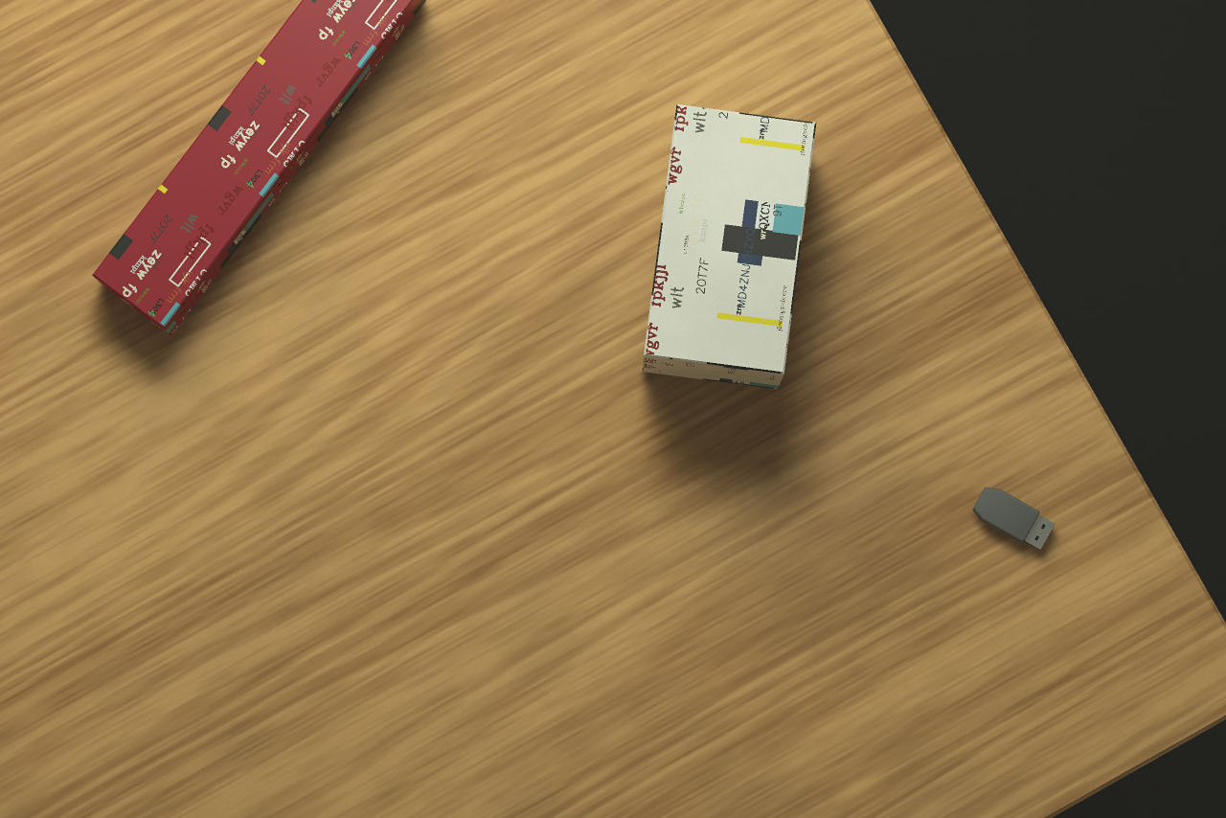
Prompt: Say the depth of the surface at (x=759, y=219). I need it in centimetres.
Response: 187

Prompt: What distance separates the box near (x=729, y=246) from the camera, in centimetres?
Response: 187

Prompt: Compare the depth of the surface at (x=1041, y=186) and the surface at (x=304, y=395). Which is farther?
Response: surface at (x=1041, y=186)

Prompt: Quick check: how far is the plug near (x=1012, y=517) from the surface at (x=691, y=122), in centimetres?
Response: 24

